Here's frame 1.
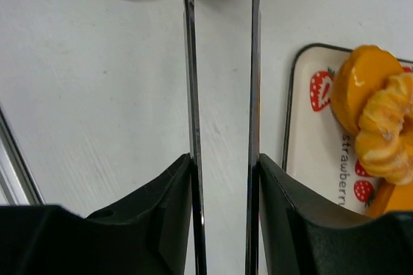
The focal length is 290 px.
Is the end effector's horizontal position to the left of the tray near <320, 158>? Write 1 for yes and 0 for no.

1

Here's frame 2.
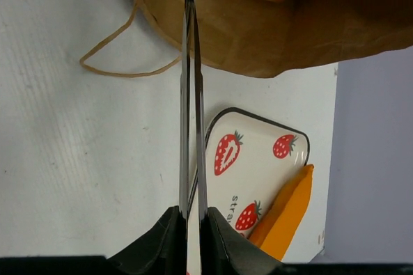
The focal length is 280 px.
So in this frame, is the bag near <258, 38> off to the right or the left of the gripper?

right

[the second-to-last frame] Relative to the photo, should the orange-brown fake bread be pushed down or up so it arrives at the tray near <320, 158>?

down

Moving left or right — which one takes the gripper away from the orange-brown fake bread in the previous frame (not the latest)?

left

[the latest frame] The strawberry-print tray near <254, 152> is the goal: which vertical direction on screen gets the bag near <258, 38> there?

down

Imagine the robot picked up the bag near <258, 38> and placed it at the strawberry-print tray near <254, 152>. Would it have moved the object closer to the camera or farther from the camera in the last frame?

farther

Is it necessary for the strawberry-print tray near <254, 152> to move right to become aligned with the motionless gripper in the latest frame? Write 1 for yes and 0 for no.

0

